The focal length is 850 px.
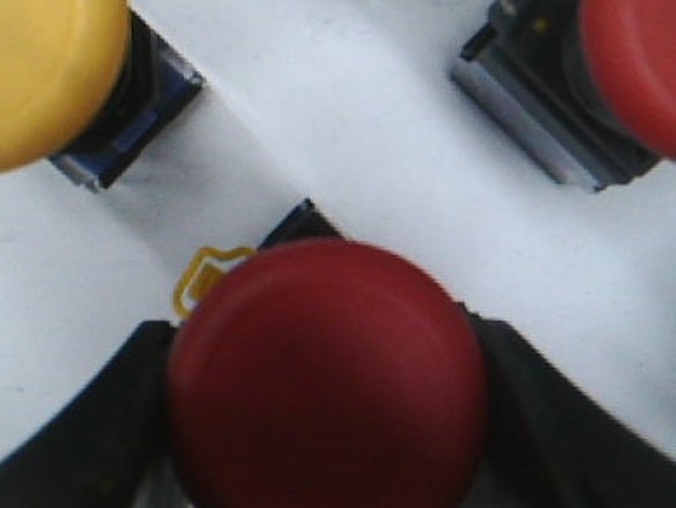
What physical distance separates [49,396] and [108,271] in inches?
1.08

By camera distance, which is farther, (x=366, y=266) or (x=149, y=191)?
(x=149, y=191)

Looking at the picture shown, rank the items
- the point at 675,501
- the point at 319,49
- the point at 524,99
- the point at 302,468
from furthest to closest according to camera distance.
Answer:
the point at 319,49 > the point at 524,99 > the point at 302,468 > the point at 675,501

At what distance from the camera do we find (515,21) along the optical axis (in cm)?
13.2

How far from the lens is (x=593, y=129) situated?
5.32 inches

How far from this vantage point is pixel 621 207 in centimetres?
17.6

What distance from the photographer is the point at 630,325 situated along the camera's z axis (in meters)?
0.18

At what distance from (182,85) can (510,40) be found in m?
0.06

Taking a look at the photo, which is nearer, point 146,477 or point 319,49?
point 146,477

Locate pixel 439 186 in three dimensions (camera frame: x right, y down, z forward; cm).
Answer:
(2.1, -1.4, 17.3)

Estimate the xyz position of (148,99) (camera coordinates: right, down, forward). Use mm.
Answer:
(-32, -26, 139)

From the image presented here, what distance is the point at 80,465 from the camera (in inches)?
3.19

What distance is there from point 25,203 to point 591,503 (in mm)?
128

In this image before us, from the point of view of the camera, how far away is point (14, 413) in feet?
0.56

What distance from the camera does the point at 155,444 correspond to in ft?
0.33

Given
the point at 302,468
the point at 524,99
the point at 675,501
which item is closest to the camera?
the point at 675,501

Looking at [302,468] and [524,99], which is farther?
[524,99]

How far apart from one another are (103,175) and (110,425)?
2.77 inches

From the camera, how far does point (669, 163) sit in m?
0.17

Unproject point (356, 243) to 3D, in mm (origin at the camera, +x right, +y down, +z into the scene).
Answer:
(2, -1, 108)

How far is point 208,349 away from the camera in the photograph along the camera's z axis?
0.333 feet

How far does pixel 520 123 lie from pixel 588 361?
0.05 m

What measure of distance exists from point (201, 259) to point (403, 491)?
0.08 meters
